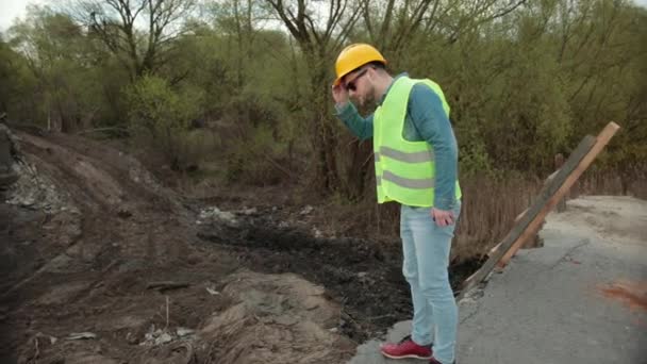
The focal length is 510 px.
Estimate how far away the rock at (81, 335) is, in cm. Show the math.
Opposite edges: (65, 337), (96, 336)
Real size ~ 34.8 cm
Size in the image = sqrt((96 - 65)**2 + (337 - 336)**2) = 31 px
Distance = focal length * real size / size in the image = 510 * 34.8 / 31 = 572.5 cm
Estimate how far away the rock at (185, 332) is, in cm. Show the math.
Opposite edges: (176, 331), (194, 332)
Real size ~ 20.9 cm
Size in the image = sqrt((194 - 176)**2 + (332 - 331)**2) = 18 px
Distance = focal length * real size / size in the image = 510 * 20.9 / 18 = 592.2 cm
